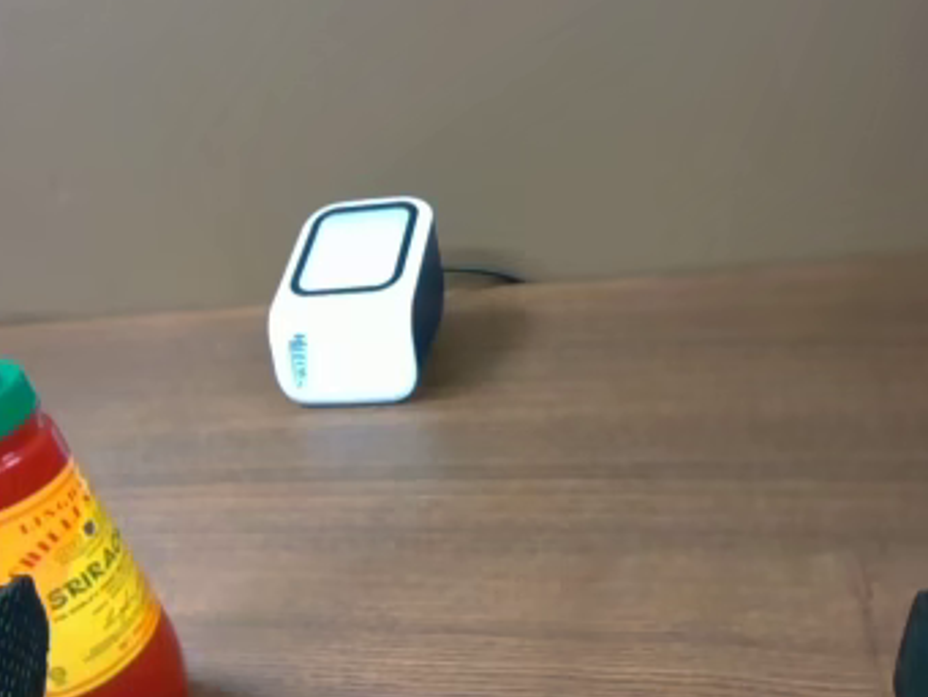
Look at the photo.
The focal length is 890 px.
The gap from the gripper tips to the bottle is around 0.220 meters.
